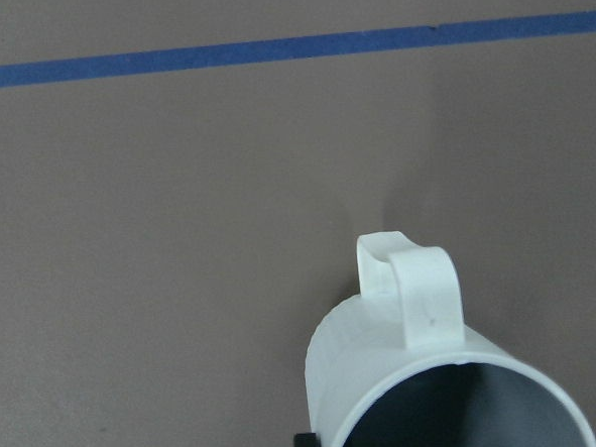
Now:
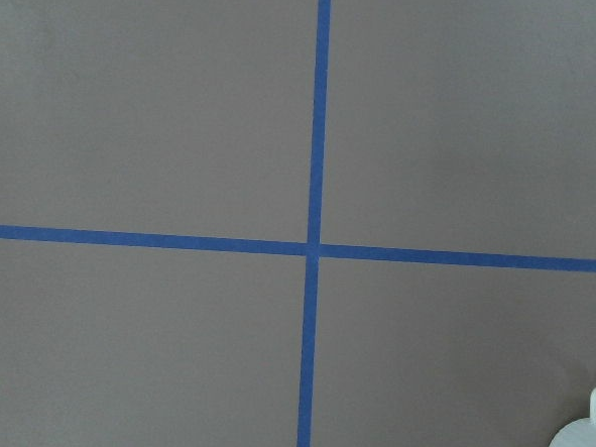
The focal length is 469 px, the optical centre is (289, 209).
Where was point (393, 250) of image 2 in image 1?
[4, 70]
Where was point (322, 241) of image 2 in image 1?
out of view
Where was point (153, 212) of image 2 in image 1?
out of view
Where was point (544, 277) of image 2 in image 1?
[263, 76]
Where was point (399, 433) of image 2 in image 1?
[73, 347]
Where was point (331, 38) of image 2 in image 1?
out of view
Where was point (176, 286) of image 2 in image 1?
out of view
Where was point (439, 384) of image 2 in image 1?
[119, 270]
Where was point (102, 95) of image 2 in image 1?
out of view
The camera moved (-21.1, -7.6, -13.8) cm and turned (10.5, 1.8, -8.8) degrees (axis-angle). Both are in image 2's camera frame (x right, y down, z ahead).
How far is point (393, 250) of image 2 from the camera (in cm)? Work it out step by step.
In image 1: (4, 70)
Lens distortion: small
Corrected for the turn = (4, 70) rotated by (-10.5, -1.8, 8.8) degrees = (14, 116)
Shift in x = 14 − 393 = -379 px
Pixels from centre = 14 − 289 = -275 px
Depth = (focal length × move right − pixels from centre × move ahead) ÷ shift = (469 × (-21.1) − (-275) × (-13.8)) ÷ (-379) = (-9895.9 − 3795) ÷ (-379) = -13690.9 ÷ (-379) = 36.1 cm
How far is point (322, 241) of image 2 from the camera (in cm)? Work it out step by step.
In image 1: out of view, so can't triangulate
Estimated depth ≈ 35.9 cm
